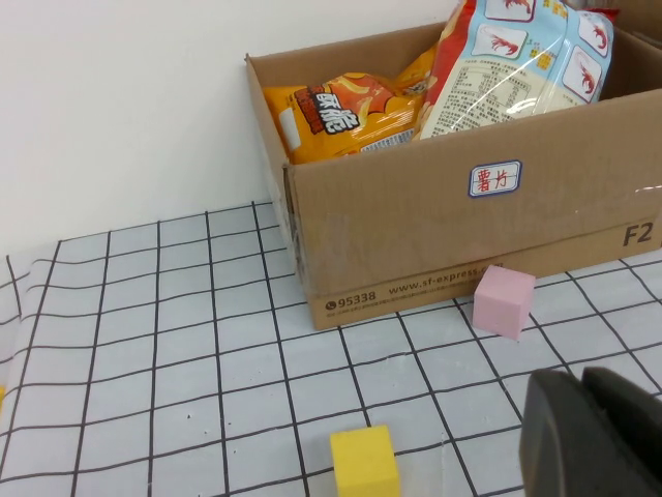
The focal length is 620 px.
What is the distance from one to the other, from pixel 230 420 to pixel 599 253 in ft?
1.077

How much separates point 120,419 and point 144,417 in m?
0.017

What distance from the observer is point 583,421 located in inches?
3.56

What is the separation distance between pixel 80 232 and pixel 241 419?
0.310 metres

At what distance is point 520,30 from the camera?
1.477 feet

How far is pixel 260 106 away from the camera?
51.1 centimetres

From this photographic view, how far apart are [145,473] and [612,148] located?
15.58 inches

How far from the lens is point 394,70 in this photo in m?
0.600

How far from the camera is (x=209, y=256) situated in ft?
1.972

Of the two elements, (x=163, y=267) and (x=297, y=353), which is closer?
(x=297, y=353)

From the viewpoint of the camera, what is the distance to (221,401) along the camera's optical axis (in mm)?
457

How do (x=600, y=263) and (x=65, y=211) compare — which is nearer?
(x=600, y=263)

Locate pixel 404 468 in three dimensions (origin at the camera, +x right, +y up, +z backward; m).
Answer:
(0.049, -0.134, -0.400)

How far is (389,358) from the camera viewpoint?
474 millimetres

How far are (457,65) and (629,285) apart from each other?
0.228 meters

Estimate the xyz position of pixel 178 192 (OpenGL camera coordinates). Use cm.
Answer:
(-15.2, 6.7, -64.1)

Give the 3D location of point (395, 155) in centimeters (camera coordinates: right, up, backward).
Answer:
(4.5, 6.7, -41.3)

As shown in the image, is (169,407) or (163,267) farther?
(163,267)

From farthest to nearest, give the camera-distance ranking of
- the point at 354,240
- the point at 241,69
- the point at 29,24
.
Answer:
the point at 241,69 → the point at 29,24 → the point at 354,240

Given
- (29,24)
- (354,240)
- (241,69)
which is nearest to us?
(354,240)

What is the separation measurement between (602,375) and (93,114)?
55.5 centimetres

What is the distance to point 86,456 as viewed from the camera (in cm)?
43.2

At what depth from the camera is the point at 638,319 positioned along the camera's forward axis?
48.2 cm
